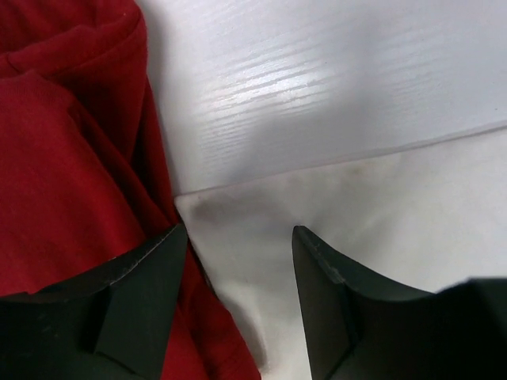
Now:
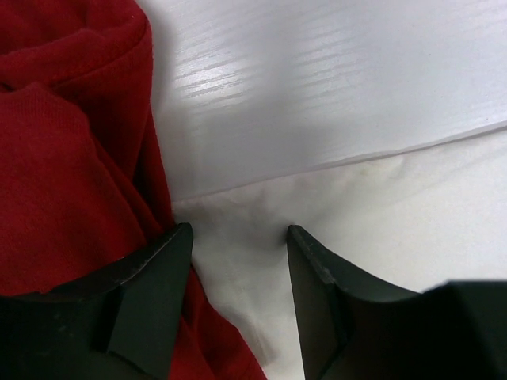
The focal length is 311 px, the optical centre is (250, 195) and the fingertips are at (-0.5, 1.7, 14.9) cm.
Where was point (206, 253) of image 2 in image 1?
[208, 247]
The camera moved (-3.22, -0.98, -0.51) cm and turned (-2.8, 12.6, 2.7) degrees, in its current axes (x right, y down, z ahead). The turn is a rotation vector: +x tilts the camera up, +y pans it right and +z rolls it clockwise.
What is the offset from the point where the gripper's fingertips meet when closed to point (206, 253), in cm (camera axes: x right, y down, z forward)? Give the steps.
In image 1: (208, 247)
Lens distortion: small
Corrected for the turn = (208, 247) rotated by (2.8, -12.6, -2.7) degrees = (138, 238)
Shift in x = 138 - 206 = -68 px
Pixels from centre = 138 - 250 = -112 px
Depth = (focal length · move right - pixels from centre · move ahead) / shift = (311 · (-3.22) - (-112) · (-0.51)) / (-68) = (-1001.42 - 57.12) / (-68) = -1058.54 / (-68) = 15.6 cm
Right of the camera = (x - centre x) · depth / focal length = (206 - 250) · 15.6 / 311 = -2.2 cm
Down from the camera = (y - centre y) · depth / focal length = (253 - 195) · 15.6 / 311 = 2.9 cm
From the fingertips = (right, down, depth) - fingertips = (-2.2, 2.9, 15.6) - (-0.5, 1.7, 14.9) = (-1.7, 1.2, 0.7) cm
Between the fingers? maybe
